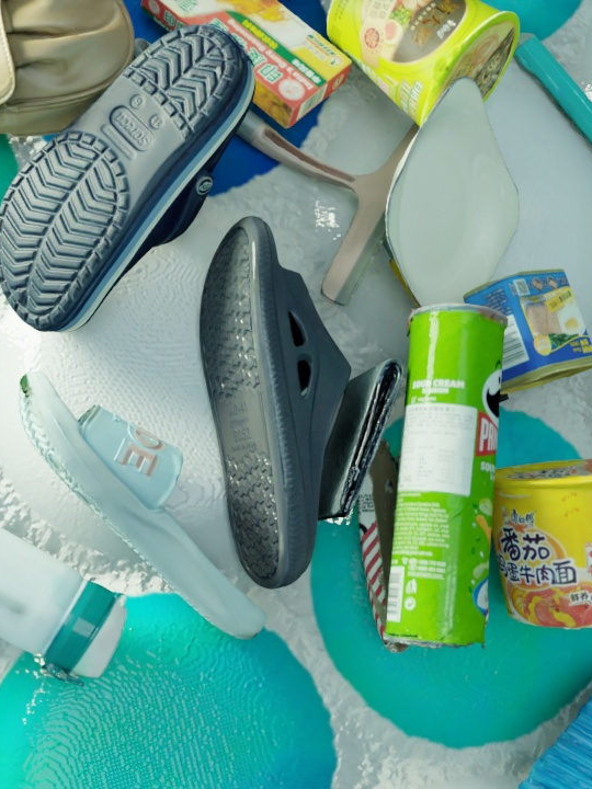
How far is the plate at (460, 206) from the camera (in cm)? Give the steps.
Edge pixels: (459, 79), (457, 303)
Actual span across the line of sight ~ 17.4 cm
Span in the image = sqrt((459 - 457)**2 + (303 - 79)**2) = 224 px
Focal length ~ 1010 px
Depth = focal length * actual span / span in the image = 1010 * 17.4 / 224 = 78.5 cm
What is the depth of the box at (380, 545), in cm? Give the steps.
Edge pixels: (382, 439), (434, 649)
Actual span across the line of sight ~ 16.2 cm
Span in the image = sqrt((434 - 382)**2 + (649 - 439)**2) = 216 px
Depth = focal length * actual span / span in the image = 1010 * 16.2 / 216 = 75.8 cm
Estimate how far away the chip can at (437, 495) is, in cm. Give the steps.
Edge pixels: (454, 304), (435, 646)
Actual span across the line of sight ~ 24.1 cm
Span in the image = sqrt((454 - 435)**2 + (646 - 304)**2) = 343 px
Depth = focal length * actual span / span in the image = 1010 * 24.1 / 343 = 71.0 cm
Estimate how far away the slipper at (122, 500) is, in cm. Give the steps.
Edge pixels: (20, 376), (265, 618)
Actual span across the line of sight ~ 24.2 cm
Span in the image = sqrt((265 - 20)**2 + (618 - 376)**2) = 344 px
Depth = focal length * actual span / span in the image = 1010 * 24.2 / 344 = 71.1 cm
